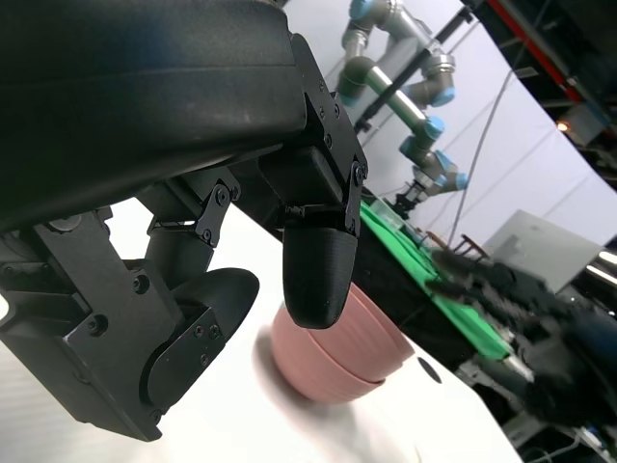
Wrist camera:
> How far does the camera sit from pixel (252, 100)? Report lengths in centimeters. Reply in plain English.
Estimated at 7.7 cm.
> What's the difference between how far pixel (266, 258) is and how far pixel (600, 417) is from the camera? Report lengths in centimeters. Reply in plain English.
Approximately 29.9 cm.
> distance camera pixel (111, 282)
Report lengths in centimeters. Reply in plain English.
That's 8.1 cm.
> Where along the depth axis is pixel (354, 72), counting from the camera? Report lengths in centimeters. Reply in plain English.
It's 145.3 cm away.
> Give me the direct distance from pixel (538, 364) to pixel (40, 286). Report lengths in centimeters. Reply in plain English.
Roughly 30.6 cm in a straight line.
> Find the depth of pixel (538, 364). Report lengths in centimeters. Reply in plain English.
The camera is 27.4 cm from pixel (538, 364).
